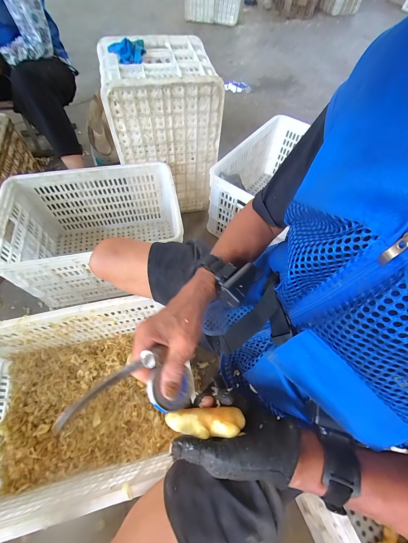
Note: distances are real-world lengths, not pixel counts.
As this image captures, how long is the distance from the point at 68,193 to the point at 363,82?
0.868m

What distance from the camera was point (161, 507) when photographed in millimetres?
312

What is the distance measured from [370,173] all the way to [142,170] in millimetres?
745

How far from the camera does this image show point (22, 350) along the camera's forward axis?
0.631m

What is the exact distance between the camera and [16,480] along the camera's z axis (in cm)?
54.9

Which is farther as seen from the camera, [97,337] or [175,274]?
[97,337]

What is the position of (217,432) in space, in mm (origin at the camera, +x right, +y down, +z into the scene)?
(16, 181, 255)

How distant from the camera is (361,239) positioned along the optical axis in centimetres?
18.4

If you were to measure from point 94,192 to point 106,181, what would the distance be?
2.69 inches

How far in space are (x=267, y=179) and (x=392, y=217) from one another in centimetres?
110.6

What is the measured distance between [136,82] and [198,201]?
1.529ft

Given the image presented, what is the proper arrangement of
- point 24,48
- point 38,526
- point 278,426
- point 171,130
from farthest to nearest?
point 24,48 → point 171,130 → point 38,526 → point 278,426

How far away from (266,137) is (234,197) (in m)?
0.400

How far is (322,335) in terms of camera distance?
0.220 m

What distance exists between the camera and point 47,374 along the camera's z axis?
64.5cm

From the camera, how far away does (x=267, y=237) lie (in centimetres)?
38.5

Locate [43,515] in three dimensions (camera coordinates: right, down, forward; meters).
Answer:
(-0.253, 0.385, 0.357)

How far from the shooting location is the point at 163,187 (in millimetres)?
843

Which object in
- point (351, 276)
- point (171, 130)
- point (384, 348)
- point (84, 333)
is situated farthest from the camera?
point (171, 130)

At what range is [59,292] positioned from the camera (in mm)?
729

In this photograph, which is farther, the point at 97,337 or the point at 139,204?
the point at 139,204

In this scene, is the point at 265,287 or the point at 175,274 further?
the point at 175,274

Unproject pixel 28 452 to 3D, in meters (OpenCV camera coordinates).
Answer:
(-0.424, 0.438, 0.547)
